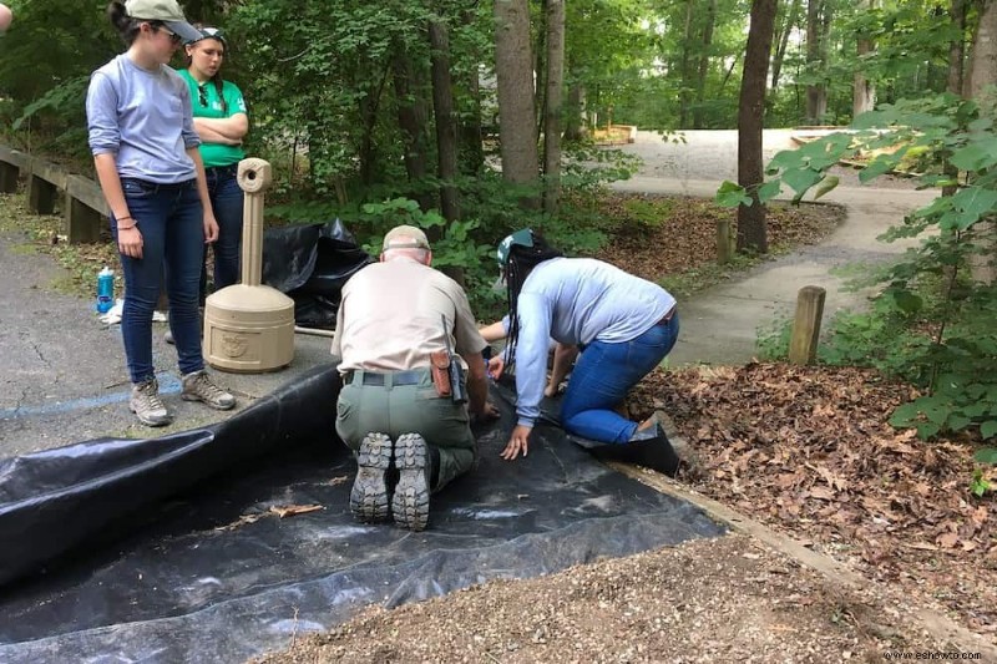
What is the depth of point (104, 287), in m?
5.28
